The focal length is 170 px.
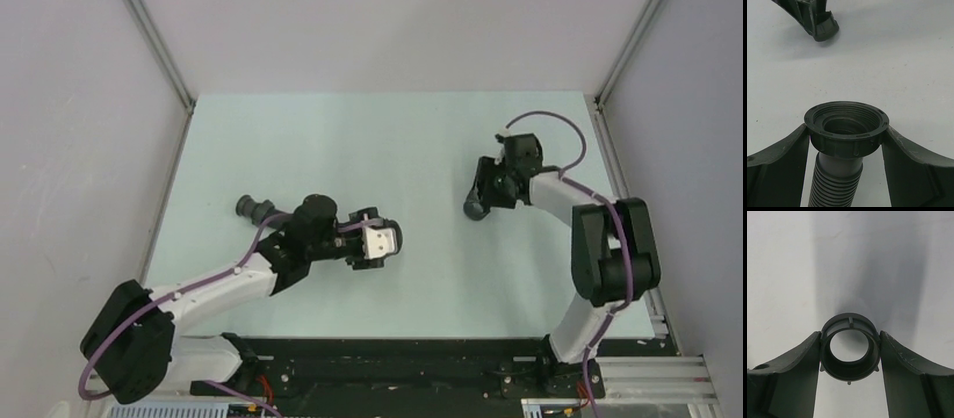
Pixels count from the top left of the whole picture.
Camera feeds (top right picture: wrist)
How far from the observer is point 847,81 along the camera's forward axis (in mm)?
310

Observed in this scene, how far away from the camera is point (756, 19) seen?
50.3 centimetres

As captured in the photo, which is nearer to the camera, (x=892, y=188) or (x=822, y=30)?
(x=892, y=188)

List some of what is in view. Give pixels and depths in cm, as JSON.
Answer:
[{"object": "corrugated tube", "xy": [843, 149], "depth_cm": 11.1}]

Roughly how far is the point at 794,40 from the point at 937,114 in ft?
1.15

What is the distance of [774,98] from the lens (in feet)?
1.25

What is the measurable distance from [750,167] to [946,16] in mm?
323

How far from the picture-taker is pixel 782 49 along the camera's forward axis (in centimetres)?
41.3

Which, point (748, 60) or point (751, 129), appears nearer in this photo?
point (751, 129)

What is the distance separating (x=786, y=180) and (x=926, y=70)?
9.71 inches

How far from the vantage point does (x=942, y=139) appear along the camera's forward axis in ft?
0.74

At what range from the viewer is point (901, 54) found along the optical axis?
0.930 ft

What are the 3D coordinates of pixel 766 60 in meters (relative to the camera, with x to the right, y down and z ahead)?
(-0.219, -0.113, 0.432)

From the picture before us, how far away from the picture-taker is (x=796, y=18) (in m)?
0.31

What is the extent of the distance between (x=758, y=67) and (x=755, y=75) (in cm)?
2.2

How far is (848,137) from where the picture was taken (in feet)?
0.36

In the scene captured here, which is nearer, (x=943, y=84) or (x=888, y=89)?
(x=943, y=84)

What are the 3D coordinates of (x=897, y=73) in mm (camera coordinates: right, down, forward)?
(76, -50, 278)
